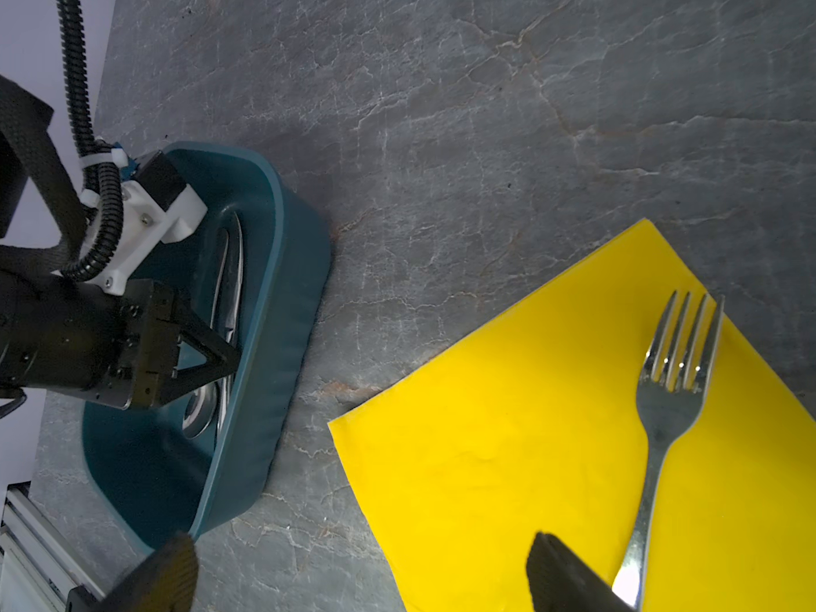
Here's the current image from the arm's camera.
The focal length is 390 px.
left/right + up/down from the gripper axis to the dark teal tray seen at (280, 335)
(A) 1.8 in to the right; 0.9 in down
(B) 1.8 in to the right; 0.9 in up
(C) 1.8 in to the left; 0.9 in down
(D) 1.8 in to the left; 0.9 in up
(C)
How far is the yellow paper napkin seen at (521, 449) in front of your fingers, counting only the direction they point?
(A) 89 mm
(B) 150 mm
(A)
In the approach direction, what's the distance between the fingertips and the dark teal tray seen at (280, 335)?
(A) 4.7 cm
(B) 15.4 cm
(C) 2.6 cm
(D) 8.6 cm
(B)
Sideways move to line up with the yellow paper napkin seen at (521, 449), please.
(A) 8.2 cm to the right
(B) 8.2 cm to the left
(A)
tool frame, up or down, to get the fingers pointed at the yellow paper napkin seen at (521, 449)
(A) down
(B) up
(A)
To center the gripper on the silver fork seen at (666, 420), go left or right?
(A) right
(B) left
(A)
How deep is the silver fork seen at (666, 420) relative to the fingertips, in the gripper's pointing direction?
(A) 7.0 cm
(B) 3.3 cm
(A)
